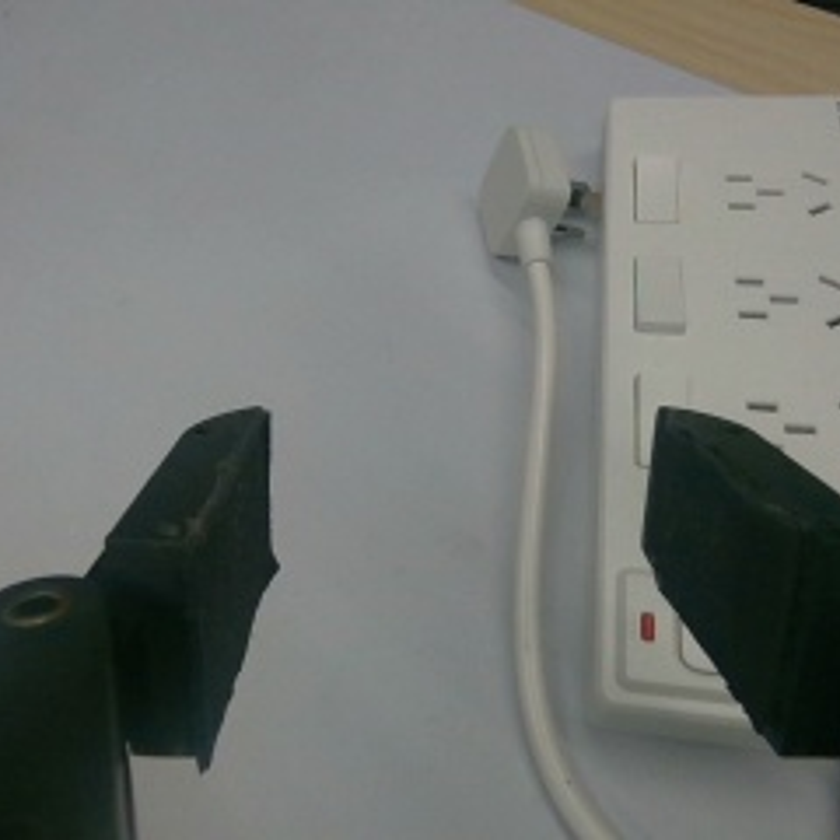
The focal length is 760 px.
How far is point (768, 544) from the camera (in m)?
0.07
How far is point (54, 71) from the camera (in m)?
0.37
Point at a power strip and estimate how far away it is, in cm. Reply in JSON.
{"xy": [761, 334], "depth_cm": 21.6}
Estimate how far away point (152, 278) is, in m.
0.29
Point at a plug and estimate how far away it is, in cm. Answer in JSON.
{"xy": [530, 194], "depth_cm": 24.5}
